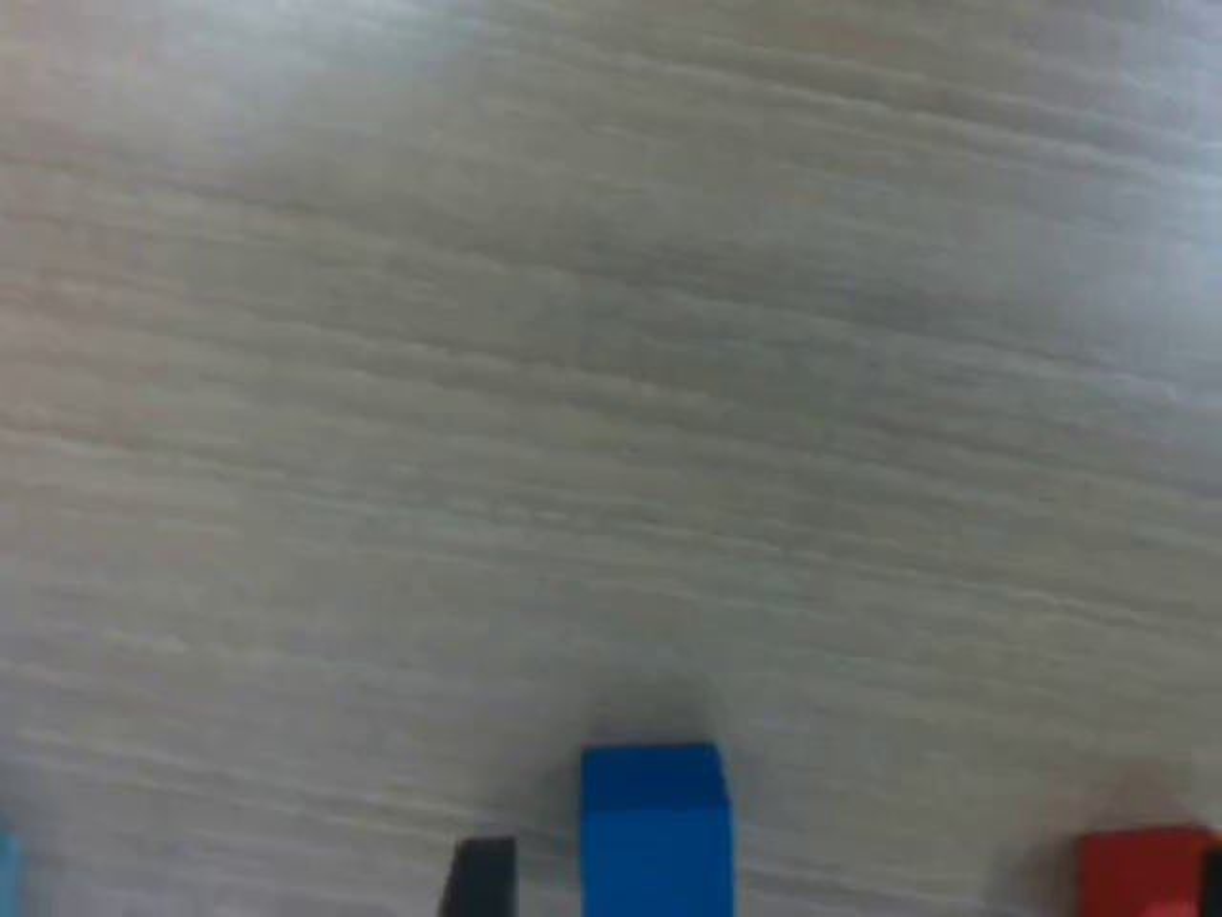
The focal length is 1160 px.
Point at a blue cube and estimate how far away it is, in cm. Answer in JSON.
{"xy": [655, 801], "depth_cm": 19.8}
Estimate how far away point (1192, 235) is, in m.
0.206
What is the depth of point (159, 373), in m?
0.203
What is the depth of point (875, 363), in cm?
20.8
